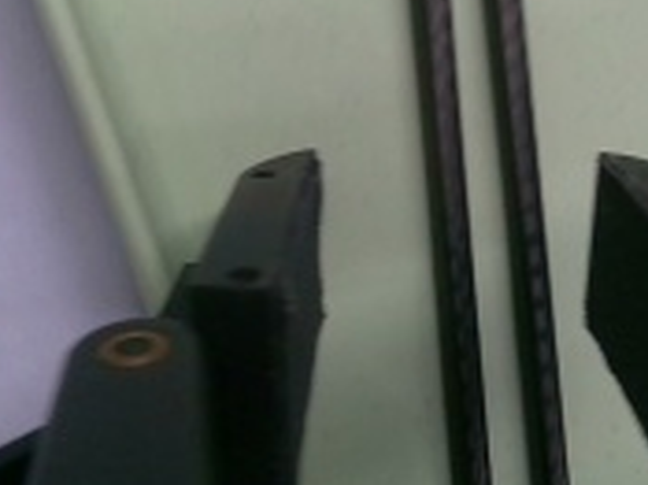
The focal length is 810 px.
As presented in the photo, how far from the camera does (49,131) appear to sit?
0.10 meters

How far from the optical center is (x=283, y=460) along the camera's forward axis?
0.07m

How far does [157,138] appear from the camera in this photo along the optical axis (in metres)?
0.11

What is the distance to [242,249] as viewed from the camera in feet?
0.25

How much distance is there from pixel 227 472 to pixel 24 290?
43 millimetres

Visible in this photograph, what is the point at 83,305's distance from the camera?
0.343 ft

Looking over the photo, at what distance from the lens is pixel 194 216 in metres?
0.11

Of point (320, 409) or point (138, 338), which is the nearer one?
point (138, 338)

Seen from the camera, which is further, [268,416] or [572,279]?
[572,279]

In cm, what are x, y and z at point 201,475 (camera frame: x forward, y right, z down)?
(5.7, -0.8, 1.6)

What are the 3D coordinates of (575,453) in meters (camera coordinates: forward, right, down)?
(0.125, 0.040, 0.033)

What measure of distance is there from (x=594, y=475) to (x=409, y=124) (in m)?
0.06

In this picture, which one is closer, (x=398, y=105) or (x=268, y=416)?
(x=268, y=416)

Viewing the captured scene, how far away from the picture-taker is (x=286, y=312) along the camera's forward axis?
7.2 centimetres

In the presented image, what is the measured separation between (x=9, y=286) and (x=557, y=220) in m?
0.08

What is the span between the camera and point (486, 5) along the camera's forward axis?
125 millimetres

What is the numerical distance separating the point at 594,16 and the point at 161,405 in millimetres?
105

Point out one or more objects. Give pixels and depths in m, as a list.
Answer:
- chopsticks (516, 135): 0.123 m
